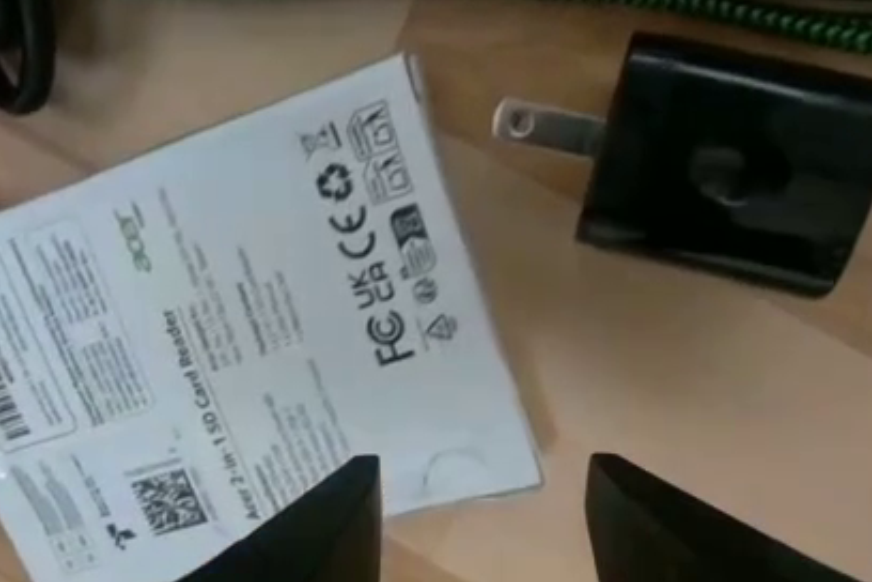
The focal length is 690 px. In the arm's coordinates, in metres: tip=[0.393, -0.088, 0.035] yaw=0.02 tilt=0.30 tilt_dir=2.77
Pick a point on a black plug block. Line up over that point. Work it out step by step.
Black plug block: pixel (744, 142)
Where the gripper would land: (517, 434)
Gap right in the image ≈ 0.034 m
Gap up in the image ≈ 0.052 m
Image right, in the arm's axes = (cos(yaw), sin(yaw)) = (cos(0.02), sin(0.02)) = (1.000, 0.020)
Image up, in the arm's axes = (-sin(yaw), cos(yaw)) = (-0.020, 1.000)
Move = gap right * image right + gap up * image up = 0.034 * (1.000, 0.020) + 0.052 * (-0.020, 1.000) = (0.033, 0.053) m
New position = tip + move = (0.393, -0.088) + (0.033, 0.053) = (0.426, -0.035) m
Length of the move = sqrt(0.033^2 + 0.053^2) = 0.062 m
Lined up before moving (within 0.02 m)? 0.062 >= 0.02, so no
